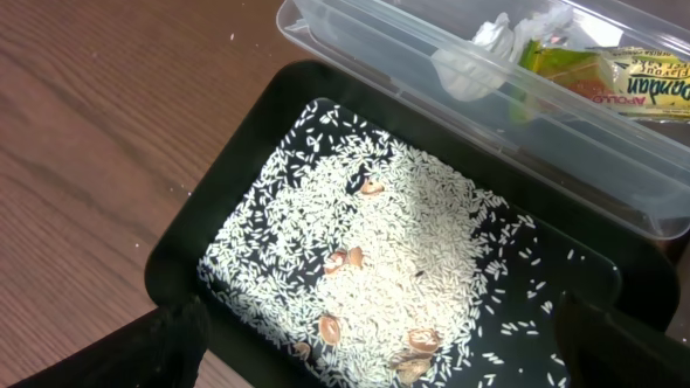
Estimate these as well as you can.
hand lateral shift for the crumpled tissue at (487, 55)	right: 5 centimeters
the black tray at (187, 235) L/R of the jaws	left
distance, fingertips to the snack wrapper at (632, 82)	25 centimeters
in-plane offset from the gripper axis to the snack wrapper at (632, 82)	right: 17 centimeters, up: 2 centimeters
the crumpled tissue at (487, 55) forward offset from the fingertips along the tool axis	11 centimeters
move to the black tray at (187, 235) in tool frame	left: 13 centimeters, down: 7 centimeters, forward: 14 centimeters
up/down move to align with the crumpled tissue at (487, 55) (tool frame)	up: 5 centimeters
